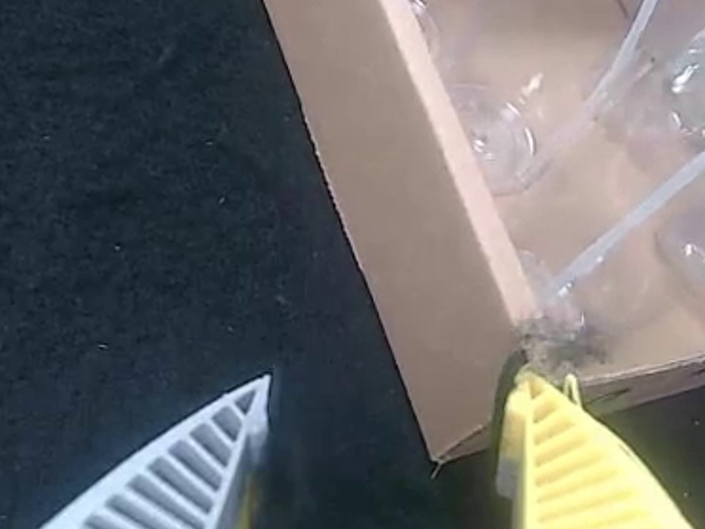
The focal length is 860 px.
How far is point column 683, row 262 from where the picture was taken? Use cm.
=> 26.8
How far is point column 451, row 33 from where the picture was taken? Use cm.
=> 28.4
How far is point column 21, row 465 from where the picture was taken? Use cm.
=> 17.7
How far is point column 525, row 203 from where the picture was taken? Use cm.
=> 25.8
